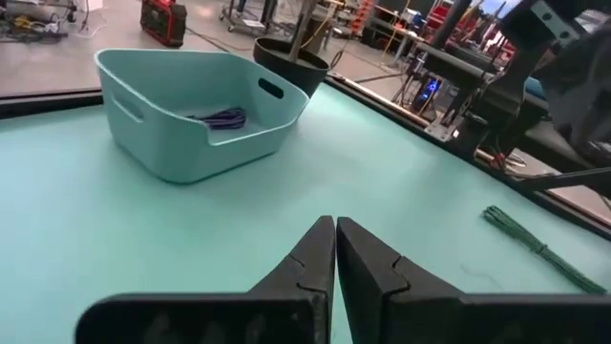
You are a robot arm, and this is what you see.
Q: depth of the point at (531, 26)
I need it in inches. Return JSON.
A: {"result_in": 10.1}
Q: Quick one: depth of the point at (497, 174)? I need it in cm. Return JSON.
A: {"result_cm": 63.1}
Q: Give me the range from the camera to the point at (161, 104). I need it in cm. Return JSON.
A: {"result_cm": 37.8}
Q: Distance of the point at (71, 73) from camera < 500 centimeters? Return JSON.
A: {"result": true}
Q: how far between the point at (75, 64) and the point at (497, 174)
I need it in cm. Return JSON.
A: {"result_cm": 255.2}
